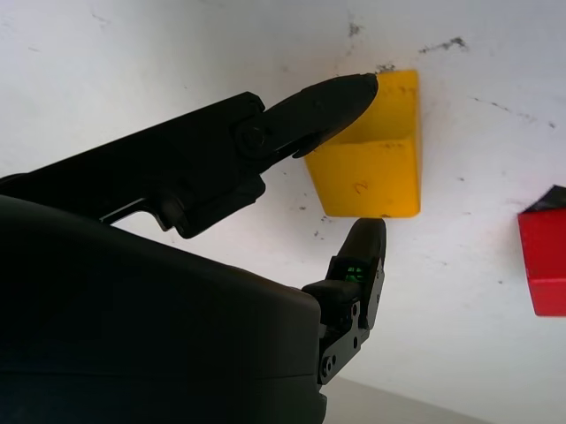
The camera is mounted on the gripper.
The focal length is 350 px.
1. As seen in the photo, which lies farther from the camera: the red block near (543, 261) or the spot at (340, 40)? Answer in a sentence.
Comparing the spot at (340, 40) and the red block near (543, 261), the more distant object is the red block near (543, 261).
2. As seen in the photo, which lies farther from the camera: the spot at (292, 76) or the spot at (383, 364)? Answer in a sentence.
Comparing the spot at (383, 364) and the spot at (292, 76), the more distant object is the spot at (383, 364).
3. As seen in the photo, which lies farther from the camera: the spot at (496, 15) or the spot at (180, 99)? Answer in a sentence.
Comparing the spot at (180, 99) and the spot at (496, 15), the more distant object is the spot at (180, 99).
